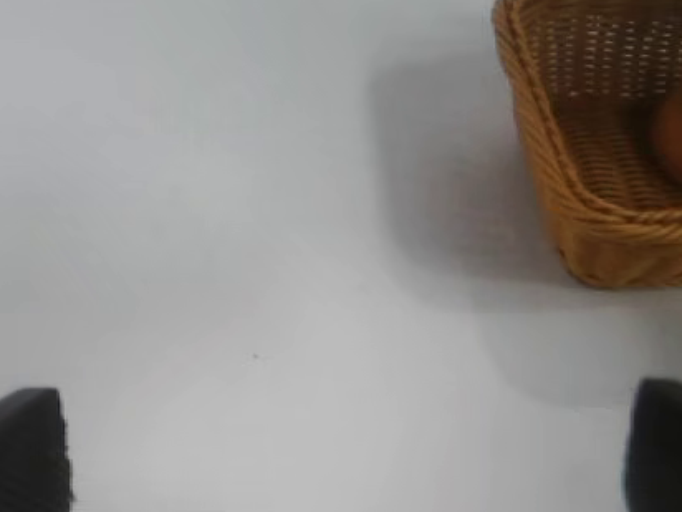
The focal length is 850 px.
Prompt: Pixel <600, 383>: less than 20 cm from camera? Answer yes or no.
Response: no

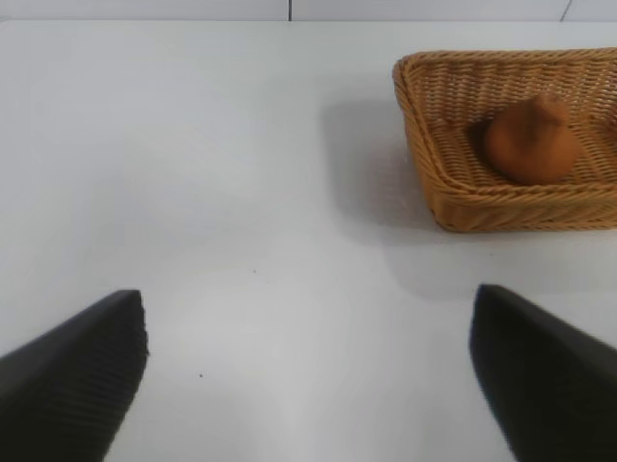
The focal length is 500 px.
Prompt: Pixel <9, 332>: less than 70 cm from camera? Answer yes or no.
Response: yes

